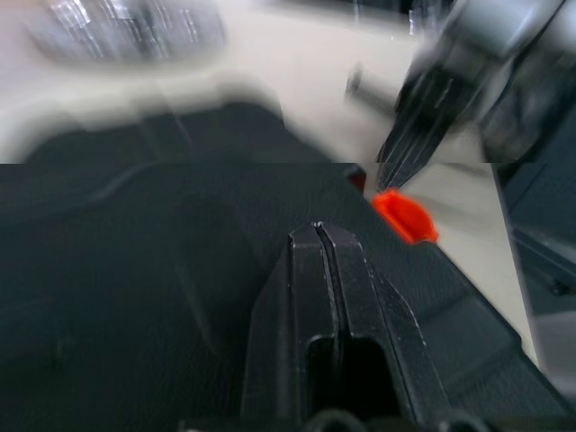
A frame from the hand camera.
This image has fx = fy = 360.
Please tell me the depth of the spot at [498, 259] as seen from the camera. Tell me briefly.
Answer:
Roughly 21.5 cm.
Guess how far the spot at [172, 132] is from the lens. Tell me briefly.
Answer:
21.7 cm.
Quick one: depth of the spot at [351, 284]? Tell me briefly.
Answer:
That's 6.7 cm.
How far into the scene is the spot at [337, 288], counting from the camera? Tell me briefly.
Answer:
Estimated at 6.6 cm.
How far is the spot at [202, 48] from where the picture was taken? Tell me briefly.
Answer:
Its depth is about 39.6 cm.
In this image, is the spot at [266, 221] over 30 cm away from the camera?
Answer:
no
